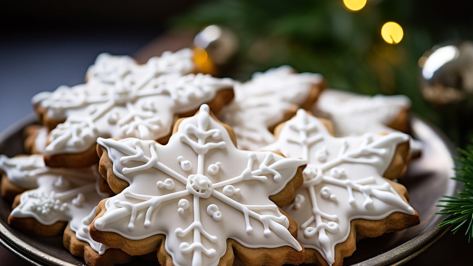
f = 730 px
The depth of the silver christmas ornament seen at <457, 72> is 425 millimetres.
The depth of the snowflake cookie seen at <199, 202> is 303 millimetres.
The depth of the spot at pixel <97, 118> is 347 millimetres.
